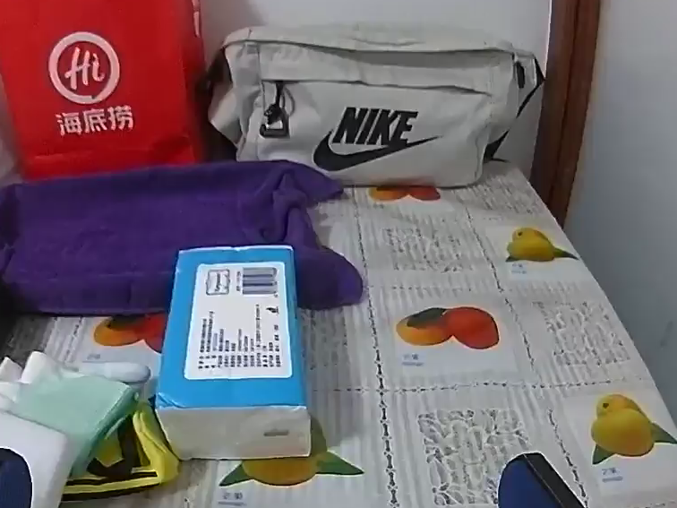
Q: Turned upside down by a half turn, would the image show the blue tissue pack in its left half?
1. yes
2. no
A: 2
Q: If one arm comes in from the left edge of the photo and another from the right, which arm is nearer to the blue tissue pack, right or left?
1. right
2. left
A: 2
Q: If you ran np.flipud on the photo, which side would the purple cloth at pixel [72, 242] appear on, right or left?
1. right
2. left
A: 2
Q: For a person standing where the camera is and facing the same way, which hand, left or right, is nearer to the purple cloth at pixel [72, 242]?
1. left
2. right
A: 1
